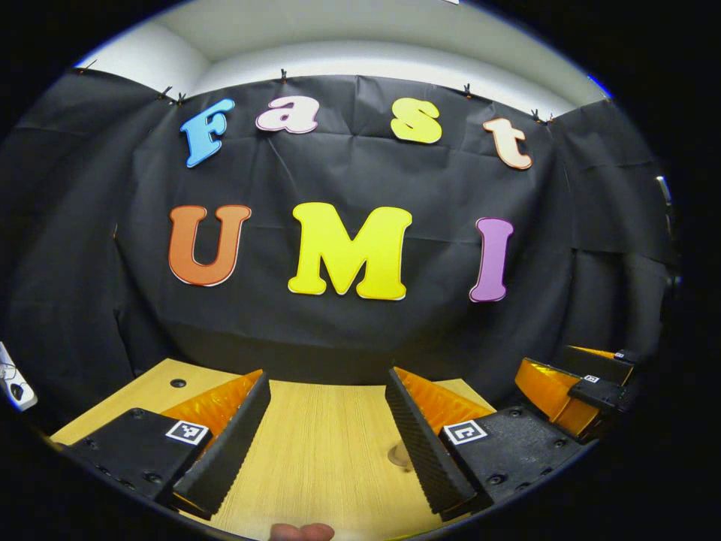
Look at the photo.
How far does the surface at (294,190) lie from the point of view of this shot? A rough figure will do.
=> Its depth is about 48 cm.
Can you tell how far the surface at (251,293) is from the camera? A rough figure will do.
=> Close to 50 cm.
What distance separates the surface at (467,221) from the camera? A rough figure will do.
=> The depth is 52 cm.
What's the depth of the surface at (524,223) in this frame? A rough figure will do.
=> 52 cm, roughly.
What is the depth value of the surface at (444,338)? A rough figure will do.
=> Maybe 56 cm.
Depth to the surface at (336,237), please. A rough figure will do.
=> I'd estimate 50 cm.
